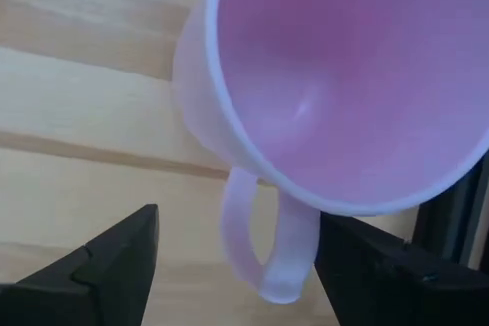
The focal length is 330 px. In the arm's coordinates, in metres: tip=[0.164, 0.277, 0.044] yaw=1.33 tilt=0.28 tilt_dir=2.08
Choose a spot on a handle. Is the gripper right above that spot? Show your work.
Handle: pixel (276, 278)
Where the gripper would land: (198, 177)
Offset right in the picture ≈ 0.009 m
Offset up in the picture ≈ -0.015 m
Picture right, in the arm's axes = (cos(yaw), sin(yaw)) = (cos(1.33), sin(1.33)) = (0.238, 0.971)
Picture up, in the arm's axes = (-sin(yaw), cos(yaw)) = (-0.971, 0.238)
Move = offset right × picture right + offset up × picture up = 0.009 × (0.238, 0.971) + (-0.015) × (-0.971, 0.238) = (0.017, 0.005) m
New position = tip + move = (0.164, 0.277) + (0.017, 0.005) = (0.181, 0.282) m
Length of the move = √(0.017² + 0.005²) = 0.018 m
Lined up (within 0.02 m)? 0.018 < 0.02, so yes
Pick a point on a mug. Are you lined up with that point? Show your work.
Mug: pixel (347, 76)
Where the gripper would land: (198, 177)
Offset right in the picture ≈ 0.067 m
Offset up in the picture ≈ 0.049 m
Picture right, in the arm's axes = (cos(yaw), sin(yaw)) = (cos(1.33), sin(1.33)) = (0.238, 0.971)
Picture up, in the arm's axes = (-sin(yaw), cos(yaw)) = (-0.971, 0.238)
Move = offset right × picture right + offset up × picture up = 0.067 × (0.238, 0.971) + 0.049 × (-0.971, 0.238) = (-0.032, 0.077) m
New position = tip + move = (0.164, 0.277) + (-0.032, 0.077) = (0.132, 0.354) m
Length of the move = √((-0.032)² + 0.077²) = 0.083 m
Lined up (within 0.02 m)? 0.083 ≥ 0.02, so no
